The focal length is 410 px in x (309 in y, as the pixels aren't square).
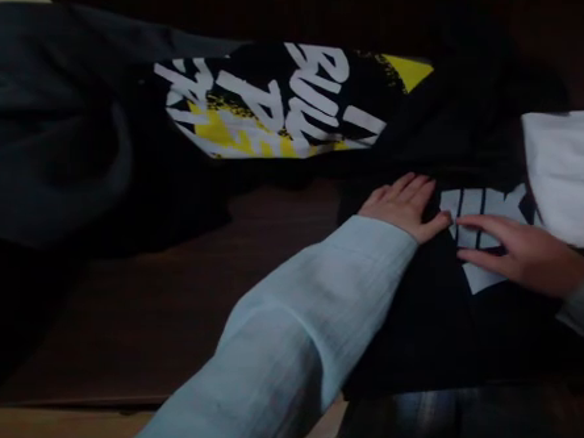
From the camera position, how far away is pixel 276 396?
26.7cm

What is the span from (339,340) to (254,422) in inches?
3.26

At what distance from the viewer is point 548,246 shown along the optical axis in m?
0.28

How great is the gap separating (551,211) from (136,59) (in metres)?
0.45

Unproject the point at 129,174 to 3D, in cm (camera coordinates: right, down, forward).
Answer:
(-13.7, -5.3, 45.7)

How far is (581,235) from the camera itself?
338mm

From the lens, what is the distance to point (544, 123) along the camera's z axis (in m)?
0.45

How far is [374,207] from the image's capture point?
424 millimetres

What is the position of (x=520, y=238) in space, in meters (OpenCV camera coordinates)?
(0.175, 0.019, 0.287)

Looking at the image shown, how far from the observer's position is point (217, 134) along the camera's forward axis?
0.47m

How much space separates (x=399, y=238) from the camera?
375 mm

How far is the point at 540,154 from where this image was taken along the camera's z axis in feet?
1.39

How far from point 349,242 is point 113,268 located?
22.7cm

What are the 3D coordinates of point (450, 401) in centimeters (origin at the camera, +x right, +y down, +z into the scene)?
(18.6, 29.9, 45.8)

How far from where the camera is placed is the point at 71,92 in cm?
44.9

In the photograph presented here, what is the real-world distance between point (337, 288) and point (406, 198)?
0.17m
